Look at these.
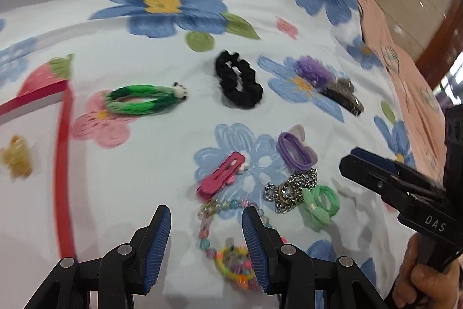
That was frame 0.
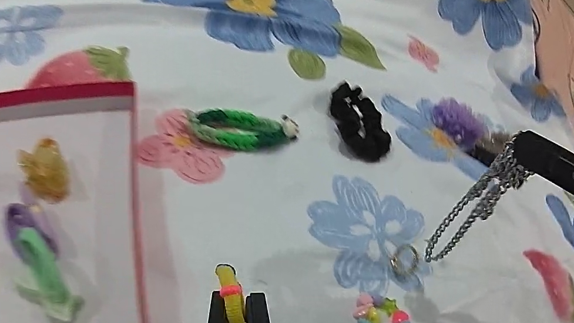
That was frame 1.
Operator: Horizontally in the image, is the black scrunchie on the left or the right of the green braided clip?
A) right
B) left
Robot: A)
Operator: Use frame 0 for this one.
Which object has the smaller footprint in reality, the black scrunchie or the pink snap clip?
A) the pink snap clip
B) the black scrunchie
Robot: A)
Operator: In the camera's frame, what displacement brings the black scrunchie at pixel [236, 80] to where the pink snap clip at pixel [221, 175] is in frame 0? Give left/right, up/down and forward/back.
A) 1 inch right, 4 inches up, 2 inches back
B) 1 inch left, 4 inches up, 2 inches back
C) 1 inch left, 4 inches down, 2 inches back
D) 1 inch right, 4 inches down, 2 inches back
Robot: C)
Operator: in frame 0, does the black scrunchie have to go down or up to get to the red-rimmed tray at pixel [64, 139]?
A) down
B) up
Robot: A)
